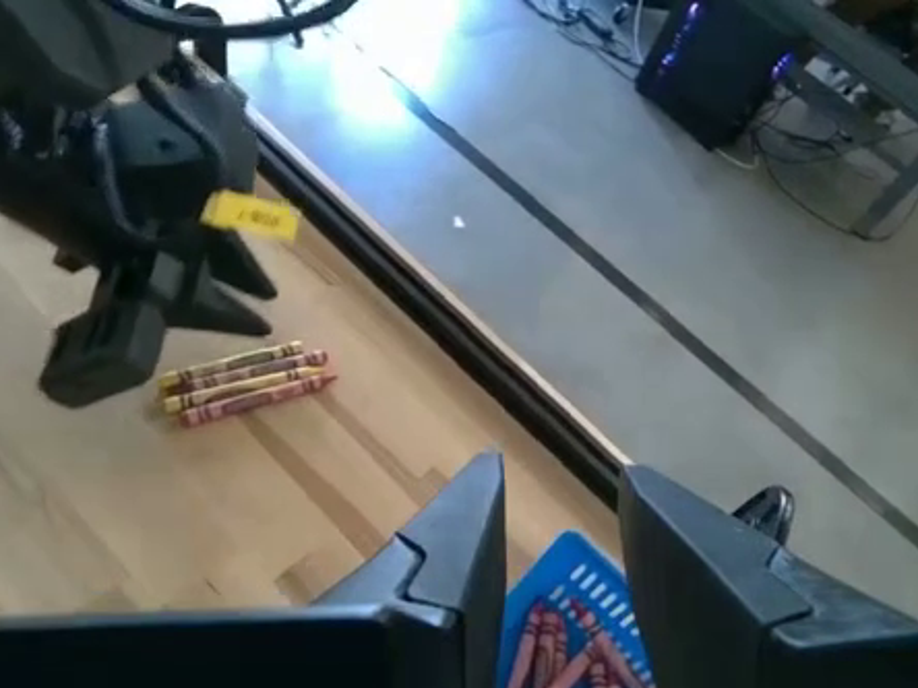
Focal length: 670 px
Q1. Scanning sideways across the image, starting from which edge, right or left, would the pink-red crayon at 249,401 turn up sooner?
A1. Left

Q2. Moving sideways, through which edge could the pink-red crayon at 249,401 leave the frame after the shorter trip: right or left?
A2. Left

